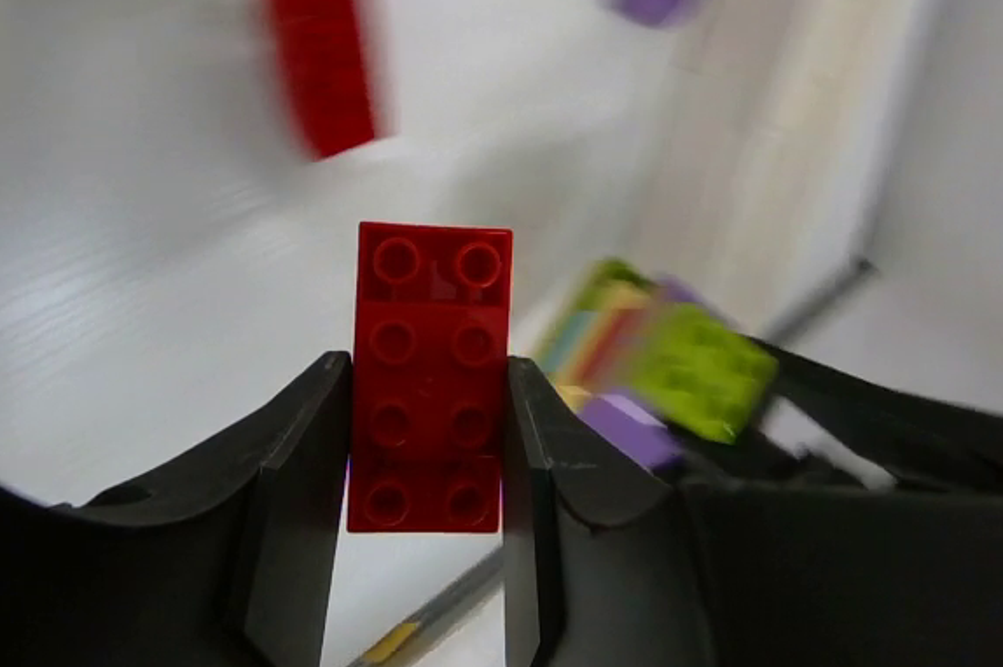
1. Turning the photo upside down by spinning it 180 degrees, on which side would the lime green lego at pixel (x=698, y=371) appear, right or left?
left
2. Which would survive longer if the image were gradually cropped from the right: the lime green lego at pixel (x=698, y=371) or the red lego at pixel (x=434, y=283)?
the red lego
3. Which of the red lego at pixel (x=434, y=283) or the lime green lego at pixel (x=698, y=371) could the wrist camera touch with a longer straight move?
the lime green lego
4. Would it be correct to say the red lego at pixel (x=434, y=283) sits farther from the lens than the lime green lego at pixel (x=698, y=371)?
no
